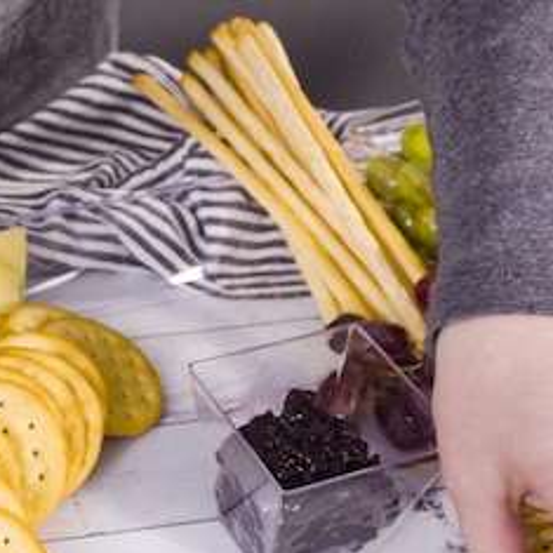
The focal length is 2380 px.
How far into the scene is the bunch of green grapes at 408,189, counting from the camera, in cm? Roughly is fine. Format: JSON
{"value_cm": 99}
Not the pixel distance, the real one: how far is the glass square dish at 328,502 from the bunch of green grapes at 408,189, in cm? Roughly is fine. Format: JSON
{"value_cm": 20}
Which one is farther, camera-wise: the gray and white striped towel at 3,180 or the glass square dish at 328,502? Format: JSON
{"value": "gray and white striped towel"}
